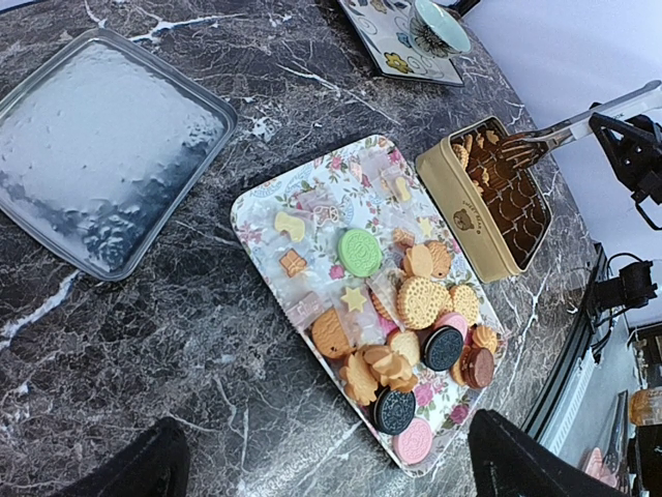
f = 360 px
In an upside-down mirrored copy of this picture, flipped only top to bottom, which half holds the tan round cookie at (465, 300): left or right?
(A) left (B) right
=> B
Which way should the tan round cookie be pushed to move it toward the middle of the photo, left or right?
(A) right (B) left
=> B
